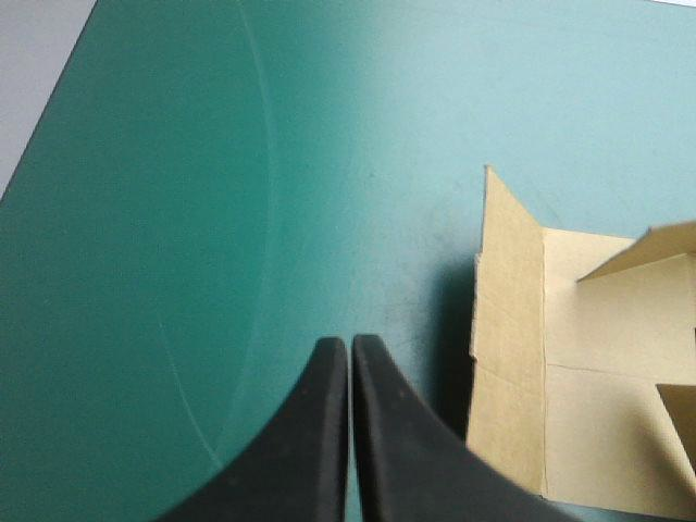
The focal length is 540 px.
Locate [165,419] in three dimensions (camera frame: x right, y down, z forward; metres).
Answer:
(-0.103, 0.107, 0.313)

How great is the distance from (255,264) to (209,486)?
29.1 centimetres

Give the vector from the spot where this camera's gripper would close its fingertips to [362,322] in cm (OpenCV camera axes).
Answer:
(1.0, 2.5, 22.2)

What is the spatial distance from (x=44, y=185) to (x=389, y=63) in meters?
0.268

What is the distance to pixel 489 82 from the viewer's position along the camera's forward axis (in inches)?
16.95

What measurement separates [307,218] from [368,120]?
9.5cm

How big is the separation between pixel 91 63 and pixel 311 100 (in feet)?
0.548

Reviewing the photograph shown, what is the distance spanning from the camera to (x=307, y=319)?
0.345 metres

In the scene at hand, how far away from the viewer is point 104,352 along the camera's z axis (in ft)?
1.067

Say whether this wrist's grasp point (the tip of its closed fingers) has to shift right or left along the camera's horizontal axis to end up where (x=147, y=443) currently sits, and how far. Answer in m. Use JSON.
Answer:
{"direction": "left", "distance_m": 0.113}

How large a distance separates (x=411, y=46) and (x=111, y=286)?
291 mm

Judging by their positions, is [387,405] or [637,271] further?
[637,271]

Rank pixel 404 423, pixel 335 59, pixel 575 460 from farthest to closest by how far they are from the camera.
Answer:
1. pixel 335 59
2. pixel 575 460
3. pixel 404 423

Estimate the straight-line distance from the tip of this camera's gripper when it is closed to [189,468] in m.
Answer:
0.228

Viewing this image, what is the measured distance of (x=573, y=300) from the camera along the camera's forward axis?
1.120 feet

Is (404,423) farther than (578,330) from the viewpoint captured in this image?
No

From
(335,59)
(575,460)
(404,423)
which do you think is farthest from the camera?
(335,59)

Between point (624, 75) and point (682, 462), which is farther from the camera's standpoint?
point (624, 75)

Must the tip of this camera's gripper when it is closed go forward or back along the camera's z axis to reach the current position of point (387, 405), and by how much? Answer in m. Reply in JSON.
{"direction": "back", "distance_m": 0.034}

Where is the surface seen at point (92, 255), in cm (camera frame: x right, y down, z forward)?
(-16.1, 1.3, 34.8)

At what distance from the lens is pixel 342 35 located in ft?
1.440

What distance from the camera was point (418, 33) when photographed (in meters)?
0.445

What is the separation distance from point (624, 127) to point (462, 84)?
0.426ft

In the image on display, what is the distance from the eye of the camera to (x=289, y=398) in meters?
0.090

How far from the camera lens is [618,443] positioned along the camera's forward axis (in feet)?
1.008

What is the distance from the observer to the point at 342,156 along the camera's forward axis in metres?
0.395

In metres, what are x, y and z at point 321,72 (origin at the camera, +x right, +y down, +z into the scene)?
(-0.018, -0.127, 0.422)
